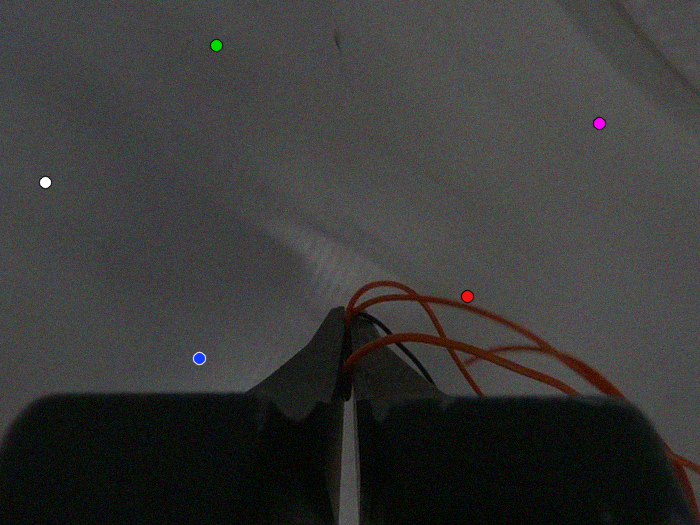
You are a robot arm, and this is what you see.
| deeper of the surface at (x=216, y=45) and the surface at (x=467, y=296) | The surface at (x=467, y=296). |
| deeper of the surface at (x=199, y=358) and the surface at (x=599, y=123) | The surface at (x=599, y=123). |
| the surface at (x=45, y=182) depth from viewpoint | 151 millimetres. |
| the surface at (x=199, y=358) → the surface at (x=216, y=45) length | 123 millimetres. |
